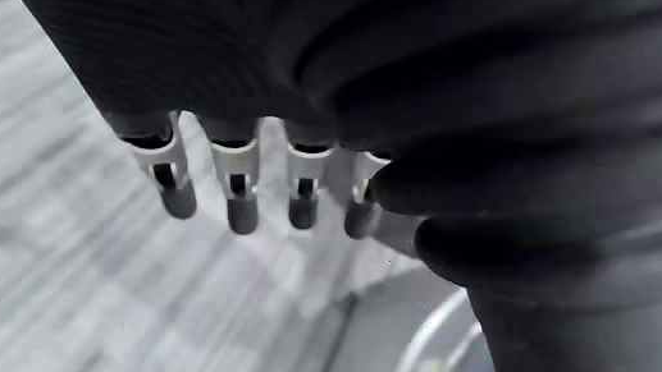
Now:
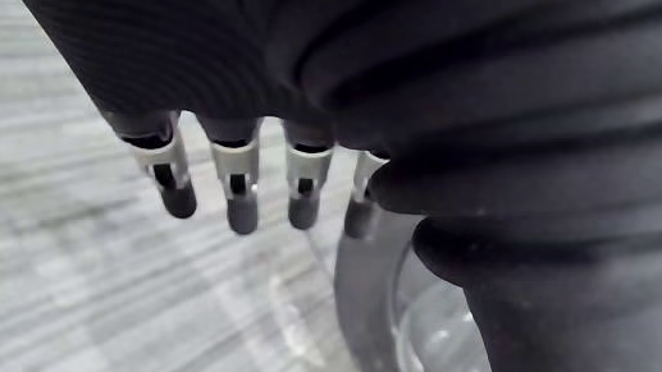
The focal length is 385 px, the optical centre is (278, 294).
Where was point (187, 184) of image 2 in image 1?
on the gripper
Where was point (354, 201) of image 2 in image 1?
on the gripper
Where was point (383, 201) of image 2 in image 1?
on the gripper
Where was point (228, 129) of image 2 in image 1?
on the gripper
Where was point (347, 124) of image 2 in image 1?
on the gripper
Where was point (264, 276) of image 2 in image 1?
hidden
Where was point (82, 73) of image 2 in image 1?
on the gripper
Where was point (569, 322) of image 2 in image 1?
on the gripper
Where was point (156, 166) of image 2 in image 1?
on the gripper
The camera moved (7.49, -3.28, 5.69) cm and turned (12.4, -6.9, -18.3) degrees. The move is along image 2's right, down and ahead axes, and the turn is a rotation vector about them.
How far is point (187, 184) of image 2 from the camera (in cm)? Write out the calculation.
Match in image 1: it moves with the camera, so can't triangulate
Depth ≈ 17.1 cm
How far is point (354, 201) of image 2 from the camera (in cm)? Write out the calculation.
Match in image 1: it moves with the camera, so can't triangulate
Depth ≈ 15.6 cm
